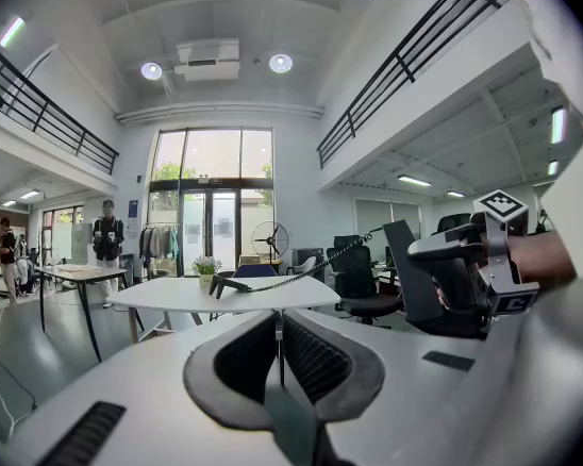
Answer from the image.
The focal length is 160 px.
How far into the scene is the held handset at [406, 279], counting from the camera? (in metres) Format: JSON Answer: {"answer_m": 0.20}
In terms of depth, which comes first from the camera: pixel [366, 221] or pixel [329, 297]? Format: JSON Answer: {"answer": "pixel [329, 297]"}
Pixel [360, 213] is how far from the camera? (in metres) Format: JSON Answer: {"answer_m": 4.56}
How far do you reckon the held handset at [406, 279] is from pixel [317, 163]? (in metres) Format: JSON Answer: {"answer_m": 4.64}
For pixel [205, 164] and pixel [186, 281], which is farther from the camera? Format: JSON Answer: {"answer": "pixel [205, 164]"}
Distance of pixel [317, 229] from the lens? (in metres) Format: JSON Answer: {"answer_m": 4.19}
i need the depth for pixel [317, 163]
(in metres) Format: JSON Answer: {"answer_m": 4.33}
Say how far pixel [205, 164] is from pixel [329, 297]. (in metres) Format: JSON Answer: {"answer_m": 4.53}
